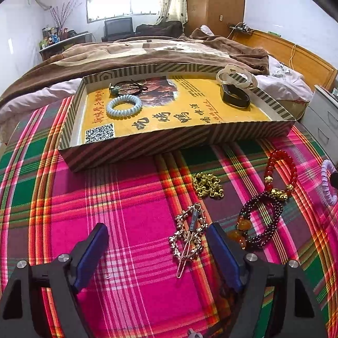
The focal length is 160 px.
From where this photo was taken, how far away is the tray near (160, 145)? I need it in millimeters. Approximately 155 millimeters
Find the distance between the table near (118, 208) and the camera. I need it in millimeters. Approximately 128 millimeters
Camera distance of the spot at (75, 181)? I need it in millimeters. Approximately 142 millimeters
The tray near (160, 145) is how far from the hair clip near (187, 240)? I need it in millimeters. Approximately 91 millimeters
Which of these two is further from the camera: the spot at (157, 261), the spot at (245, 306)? The spot at (157, 261)
